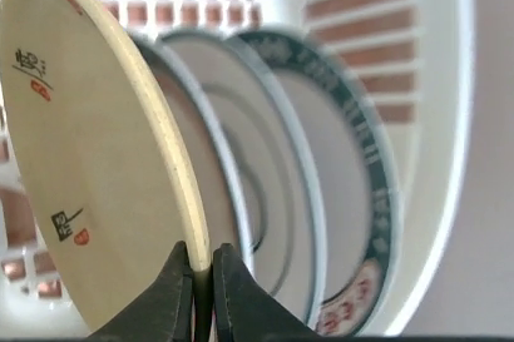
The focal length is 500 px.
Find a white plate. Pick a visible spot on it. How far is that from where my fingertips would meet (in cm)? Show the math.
Where the fingertips would meet: at (195, 248), depth ≈ 14.9 cm
White plate: at (260, 122), depth ≈ 23.4 cm
Forward = object depth − fingertip depth = 23.4 − 14.9 = 8.5 cm
Right of the fingertips ≈ 2.9 cm
Down from the fingertips ≈ -4.6 cm
Straight-line distance = √(forward² + right² + down²) = √(8.5² + 2.9² + (-4.6)²) = 10.1 cm
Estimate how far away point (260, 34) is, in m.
0.281
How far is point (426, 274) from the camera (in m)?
0.311
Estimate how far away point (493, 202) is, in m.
0.410
